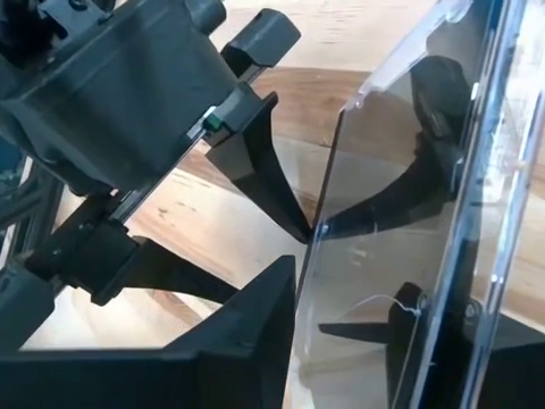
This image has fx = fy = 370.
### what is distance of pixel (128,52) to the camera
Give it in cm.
I'd estimate 11 cm.

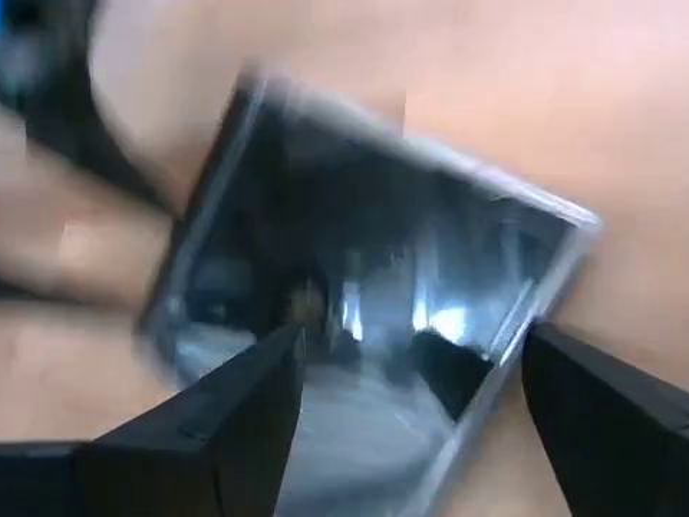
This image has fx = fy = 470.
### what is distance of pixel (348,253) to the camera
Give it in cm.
I'd estimate 14 cm.

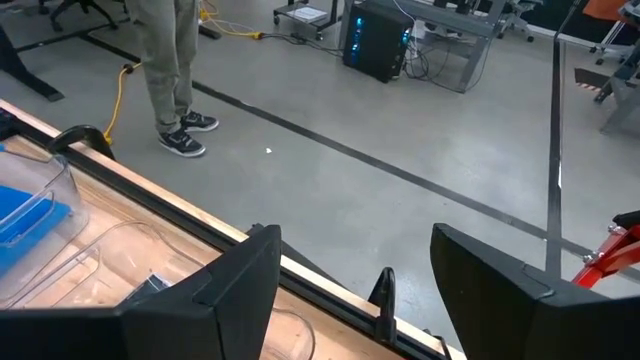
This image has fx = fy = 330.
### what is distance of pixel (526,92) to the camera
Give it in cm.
I'd estimate 297 cm.

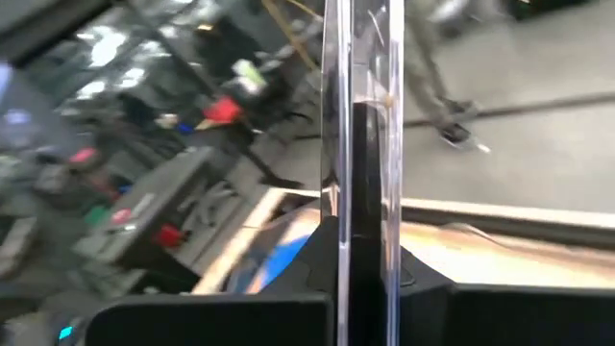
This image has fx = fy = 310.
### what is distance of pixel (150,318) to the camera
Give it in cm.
I'd estimate 3 cm.

